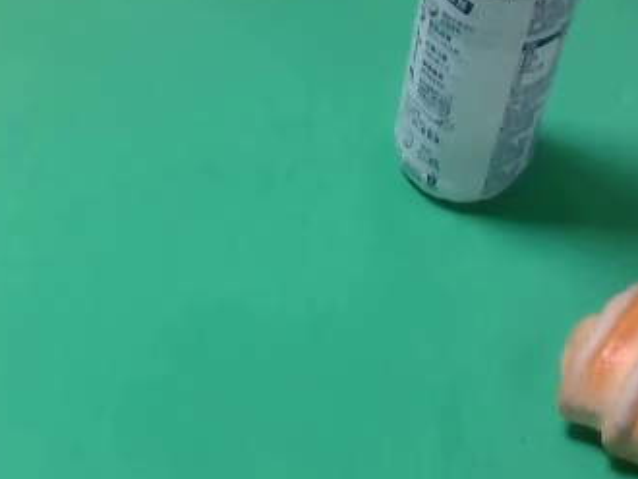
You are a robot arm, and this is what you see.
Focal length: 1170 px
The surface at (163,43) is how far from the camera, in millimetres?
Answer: About 478 millimetres.
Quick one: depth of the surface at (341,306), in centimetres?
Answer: About 41.0 centimetres.
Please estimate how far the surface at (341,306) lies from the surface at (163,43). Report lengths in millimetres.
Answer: About 142 millimetres.
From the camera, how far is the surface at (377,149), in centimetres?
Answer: About 45.2 centimetres.
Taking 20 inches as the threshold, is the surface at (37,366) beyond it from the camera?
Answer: No.
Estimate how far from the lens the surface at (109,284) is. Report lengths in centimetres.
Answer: About 40.9 centimetres.
